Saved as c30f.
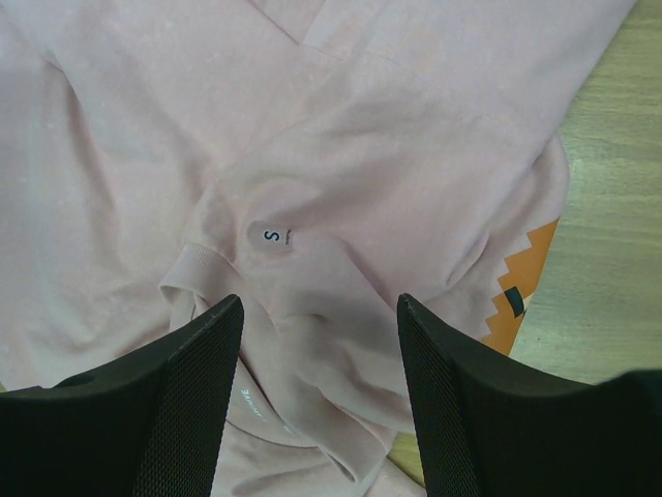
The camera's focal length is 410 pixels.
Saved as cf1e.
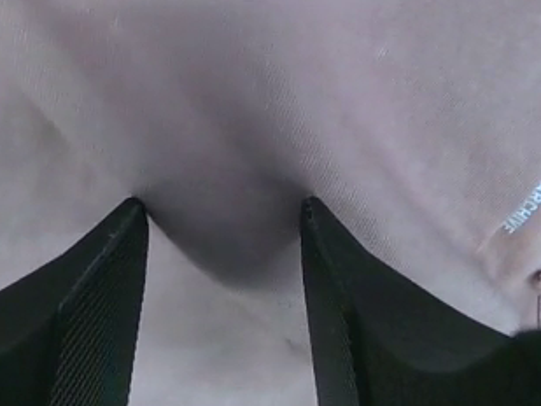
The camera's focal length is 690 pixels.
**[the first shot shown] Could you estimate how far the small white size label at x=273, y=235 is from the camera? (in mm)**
193 mm

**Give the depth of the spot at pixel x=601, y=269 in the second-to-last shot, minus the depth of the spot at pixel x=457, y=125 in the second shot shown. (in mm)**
38 mm

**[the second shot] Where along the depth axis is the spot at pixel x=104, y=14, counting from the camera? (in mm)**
137 mm

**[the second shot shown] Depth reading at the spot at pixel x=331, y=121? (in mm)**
157 mm

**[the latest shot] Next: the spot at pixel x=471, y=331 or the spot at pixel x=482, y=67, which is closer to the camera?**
the spot at pixel x=471, y=331

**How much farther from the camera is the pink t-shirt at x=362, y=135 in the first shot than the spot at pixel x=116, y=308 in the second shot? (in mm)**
87 mm

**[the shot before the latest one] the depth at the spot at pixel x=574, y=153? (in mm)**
200 mm

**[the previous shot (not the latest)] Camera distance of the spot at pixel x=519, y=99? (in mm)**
192 mm

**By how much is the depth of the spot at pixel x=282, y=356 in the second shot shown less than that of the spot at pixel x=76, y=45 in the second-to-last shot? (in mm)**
41 mm

